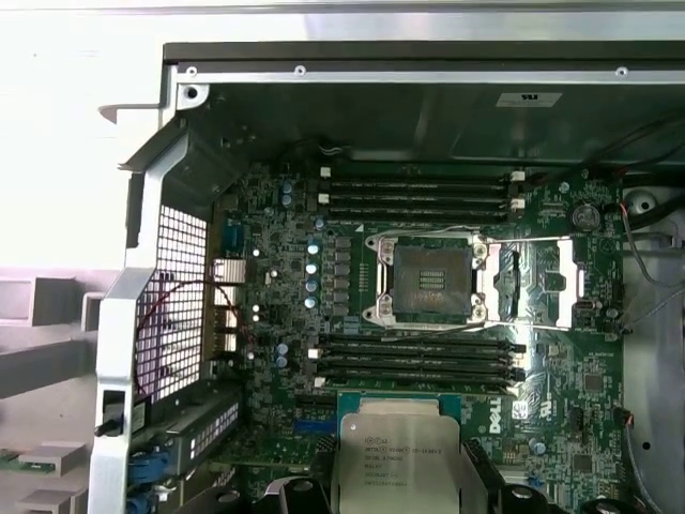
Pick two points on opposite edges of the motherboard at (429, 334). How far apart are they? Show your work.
True size ≈ 30.3 cm
Edge pixels: (216, 328), (622, 341)
Size in the image = √((622 - 216)² + (341 - 328)²) = 406 px
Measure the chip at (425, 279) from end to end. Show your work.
True size ≈ 5.9 cm
Edge pixels: (393, 279), (471, 281)
Size in the image = √((471 - 393)² + (281 - 279)²) = 78 px
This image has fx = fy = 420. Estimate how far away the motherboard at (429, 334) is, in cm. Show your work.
Distance = focal length · true size / size in the image = 420 · 30.3 / 406 = 31.3 cm
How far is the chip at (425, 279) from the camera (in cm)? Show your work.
Distance = focal length · true size / size in the image = 420 · 5.9 / 78 = 31.8 cm
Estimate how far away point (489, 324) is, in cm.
31.7
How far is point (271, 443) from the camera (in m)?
0.285
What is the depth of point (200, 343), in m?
0.294
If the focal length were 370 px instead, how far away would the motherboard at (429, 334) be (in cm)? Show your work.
Distance = focal length · true size / size in the image = 370 · 30.3 / 406 = 27.6 cm
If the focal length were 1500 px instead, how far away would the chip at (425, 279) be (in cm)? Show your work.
Distance = focal length · true size / size in the image = 1500 · 5.9 / 78 = 113.5 cm
